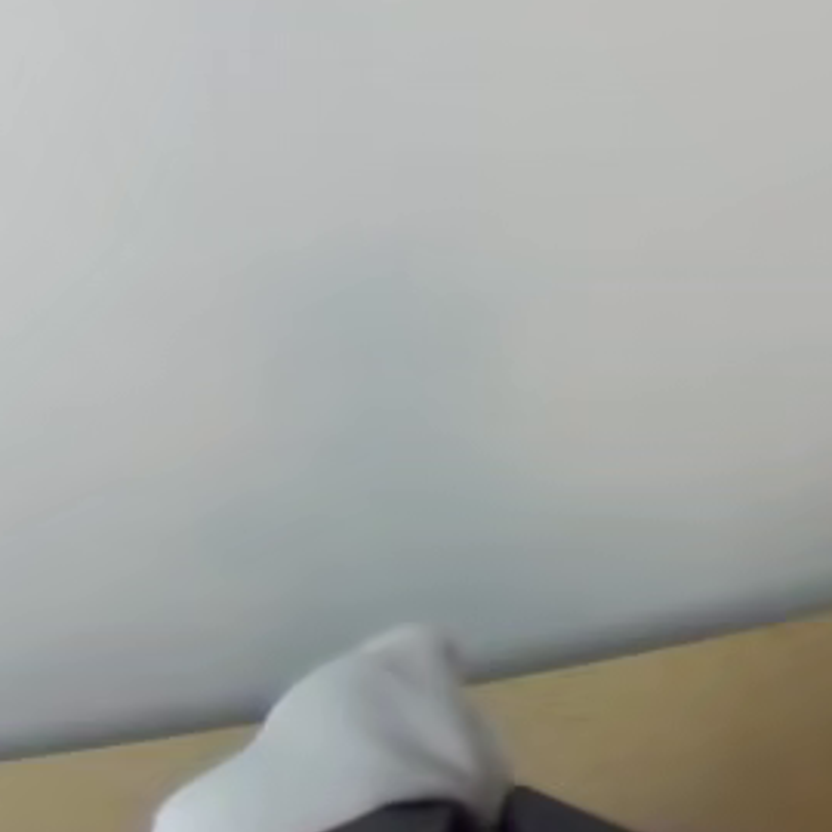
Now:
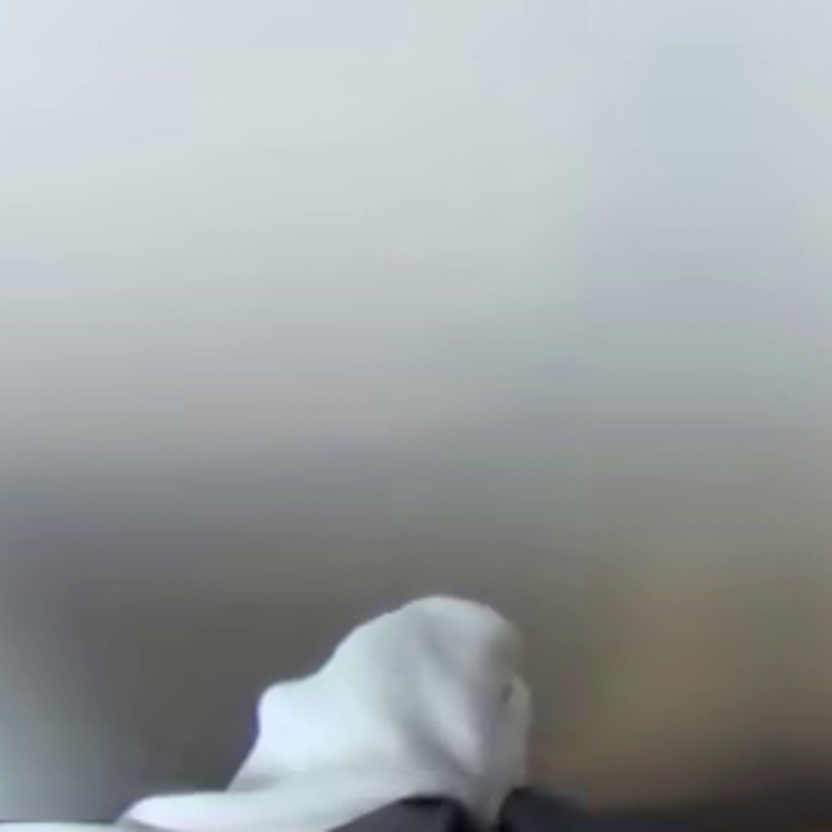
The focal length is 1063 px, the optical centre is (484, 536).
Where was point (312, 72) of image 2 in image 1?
out of view
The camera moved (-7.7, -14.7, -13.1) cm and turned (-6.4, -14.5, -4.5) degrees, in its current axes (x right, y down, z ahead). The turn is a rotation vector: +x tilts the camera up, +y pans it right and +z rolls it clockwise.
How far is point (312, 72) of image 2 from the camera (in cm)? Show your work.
Match in image 1: out of view, so can't triangulate
Estimated depth ≈ 30.9 cm
